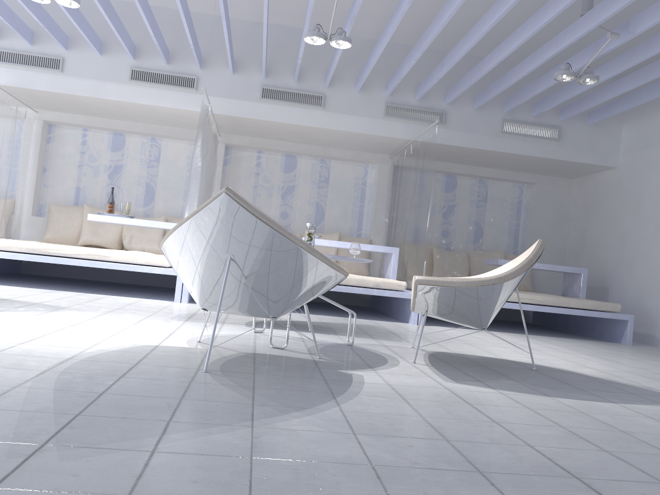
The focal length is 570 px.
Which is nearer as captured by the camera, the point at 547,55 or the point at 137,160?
the point at 547,55

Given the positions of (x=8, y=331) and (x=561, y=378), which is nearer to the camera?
(x=8, y=331)

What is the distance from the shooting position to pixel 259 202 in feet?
24.5

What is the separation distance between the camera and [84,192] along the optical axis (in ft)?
23.7

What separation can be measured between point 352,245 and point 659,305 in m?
4.17

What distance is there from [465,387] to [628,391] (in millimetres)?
974

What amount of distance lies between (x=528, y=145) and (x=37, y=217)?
5.94 metres

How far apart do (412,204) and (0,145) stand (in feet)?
14.6

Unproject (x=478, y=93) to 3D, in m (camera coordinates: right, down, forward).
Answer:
(1.72, -1.79, 6.62)

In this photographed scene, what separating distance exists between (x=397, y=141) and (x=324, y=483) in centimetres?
575

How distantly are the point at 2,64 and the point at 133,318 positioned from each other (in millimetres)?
3904

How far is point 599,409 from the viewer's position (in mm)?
2356

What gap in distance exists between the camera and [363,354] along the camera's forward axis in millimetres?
3189

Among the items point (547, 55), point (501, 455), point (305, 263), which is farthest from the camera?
point (547, 55)

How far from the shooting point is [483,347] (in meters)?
4.19

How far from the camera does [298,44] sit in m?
6.37

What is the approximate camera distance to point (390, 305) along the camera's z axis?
249 inches

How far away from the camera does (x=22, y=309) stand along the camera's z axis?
359cm

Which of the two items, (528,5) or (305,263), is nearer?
(305,263)

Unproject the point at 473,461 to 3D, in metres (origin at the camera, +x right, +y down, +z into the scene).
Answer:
(0.38, 0.56, 1.51)

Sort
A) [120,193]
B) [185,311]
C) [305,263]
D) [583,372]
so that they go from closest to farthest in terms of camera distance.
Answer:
1. [305,263]
2. [583,372]
3. [185,311]
4. [120,193]

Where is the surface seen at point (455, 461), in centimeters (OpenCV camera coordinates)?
(33, 56, 149)

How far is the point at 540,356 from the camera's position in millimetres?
3995
